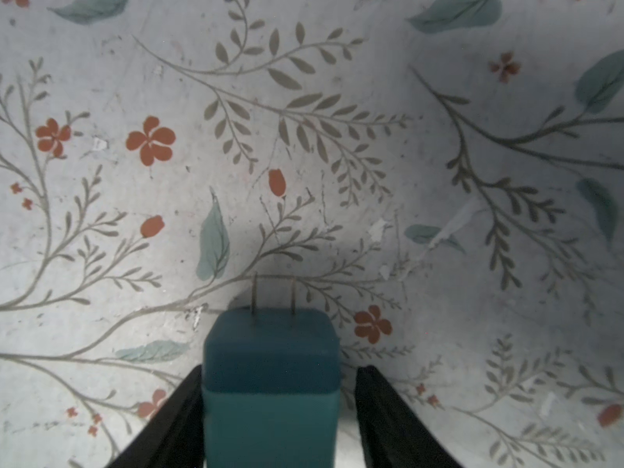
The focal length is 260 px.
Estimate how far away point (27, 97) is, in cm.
9.5
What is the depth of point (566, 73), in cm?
9.7
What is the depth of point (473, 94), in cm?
9.7
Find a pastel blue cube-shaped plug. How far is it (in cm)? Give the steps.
Position in the image: (246, 395)
Endpoints: (202, 388), (339, 388)
Size in the image = 339 - 202 = 137 px
Real size ≈ 3.7 cm
Depth = focal length * real size / size in the image = 260 * 3.7 / 137 = 7.0 cm
